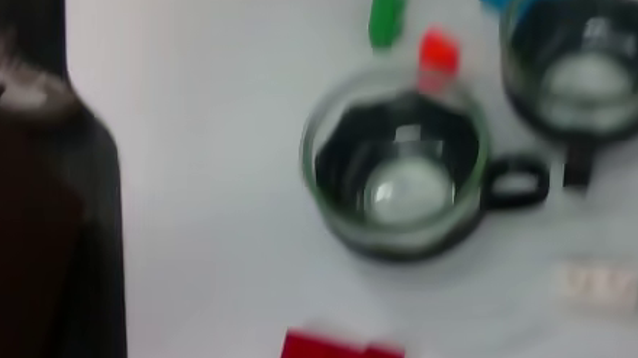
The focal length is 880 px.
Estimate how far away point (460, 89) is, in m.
0.38
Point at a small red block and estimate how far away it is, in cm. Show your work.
Location: (440, 51)
Opposite edges: (419, 52), (458, 52)
Apparent span = 458 - 419 = 39 px
Real span ≈ 1.9 cm
Distance = focal length * real span / apparent span = 880 * 1.9 / 39 = 42.9 cm
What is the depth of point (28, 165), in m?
1.12
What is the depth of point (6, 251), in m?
1.08
